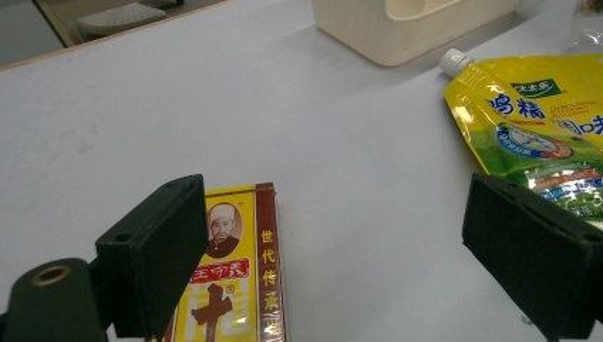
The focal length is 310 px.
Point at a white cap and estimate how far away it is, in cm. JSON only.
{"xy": [455, 60], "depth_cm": 25.8}
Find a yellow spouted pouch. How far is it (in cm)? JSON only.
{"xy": [524, 101], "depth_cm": 23.3}
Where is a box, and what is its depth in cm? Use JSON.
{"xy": [231, 309], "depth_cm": 13.4}
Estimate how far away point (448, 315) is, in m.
0.149
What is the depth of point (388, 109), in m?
0.251
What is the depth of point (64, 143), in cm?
24.6
